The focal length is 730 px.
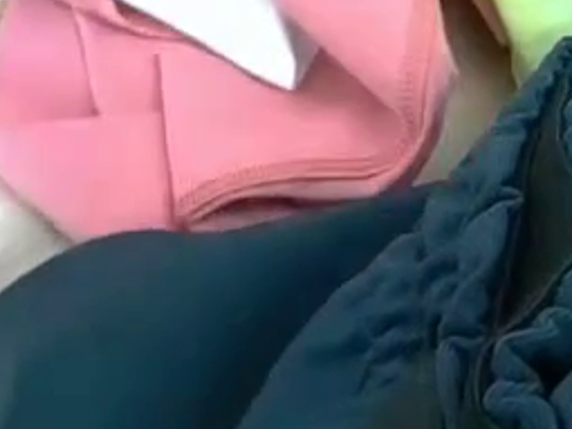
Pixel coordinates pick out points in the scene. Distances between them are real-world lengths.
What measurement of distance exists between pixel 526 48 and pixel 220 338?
0.389 feet

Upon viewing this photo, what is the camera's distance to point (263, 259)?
0.175 m

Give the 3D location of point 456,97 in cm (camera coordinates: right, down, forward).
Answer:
(5.2, -3.6, 21.9)

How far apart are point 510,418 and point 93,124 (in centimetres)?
14.0

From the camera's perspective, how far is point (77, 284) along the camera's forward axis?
0.175 metres

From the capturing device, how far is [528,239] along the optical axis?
9.9 cm

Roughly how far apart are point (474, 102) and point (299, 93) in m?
0.058

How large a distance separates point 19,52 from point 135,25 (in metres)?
0.028

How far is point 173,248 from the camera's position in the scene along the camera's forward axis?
17.8 centimetres

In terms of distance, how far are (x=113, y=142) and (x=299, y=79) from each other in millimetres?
51

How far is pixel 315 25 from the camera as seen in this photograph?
0.613ft

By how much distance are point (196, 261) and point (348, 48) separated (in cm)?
6.4

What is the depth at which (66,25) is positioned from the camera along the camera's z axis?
19.3 centimetres

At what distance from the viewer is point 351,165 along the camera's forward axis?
186 mm

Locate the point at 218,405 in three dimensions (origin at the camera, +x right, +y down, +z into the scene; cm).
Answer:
(-1.5, 4.4, 16.9)

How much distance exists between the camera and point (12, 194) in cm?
18.5

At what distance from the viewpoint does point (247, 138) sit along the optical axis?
192mm

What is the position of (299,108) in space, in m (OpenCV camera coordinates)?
(0.004, -0.028, 0.198)
